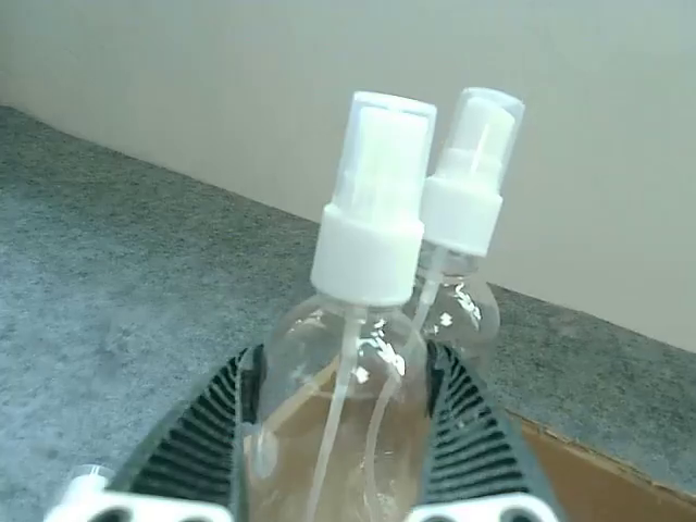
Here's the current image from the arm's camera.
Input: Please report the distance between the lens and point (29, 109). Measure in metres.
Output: 0.512 m
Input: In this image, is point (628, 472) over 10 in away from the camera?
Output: no
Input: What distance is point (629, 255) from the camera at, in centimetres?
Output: 28.9 cm
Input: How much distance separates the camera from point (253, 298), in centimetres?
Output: 28.6 cm
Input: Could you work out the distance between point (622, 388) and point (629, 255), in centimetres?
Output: 8.0 cm
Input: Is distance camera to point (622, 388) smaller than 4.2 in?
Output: no
